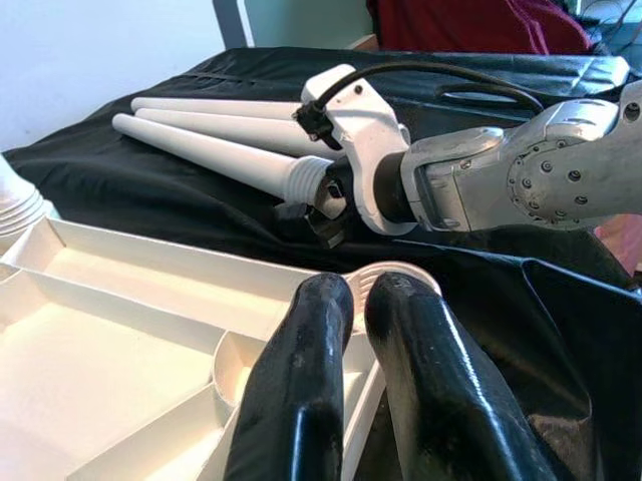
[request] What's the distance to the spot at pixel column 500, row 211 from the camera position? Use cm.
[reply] 22 cm or so.
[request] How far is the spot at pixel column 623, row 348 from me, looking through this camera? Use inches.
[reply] Its depth is about 8 in.
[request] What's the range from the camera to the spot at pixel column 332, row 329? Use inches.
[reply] 3 in, roughly.
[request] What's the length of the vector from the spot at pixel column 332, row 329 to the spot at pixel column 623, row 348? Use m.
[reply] ~0.22 m
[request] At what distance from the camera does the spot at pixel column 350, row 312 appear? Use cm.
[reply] About 9 cm.
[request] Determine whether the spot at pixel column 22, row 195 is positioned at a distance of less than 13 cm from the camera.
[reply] No.
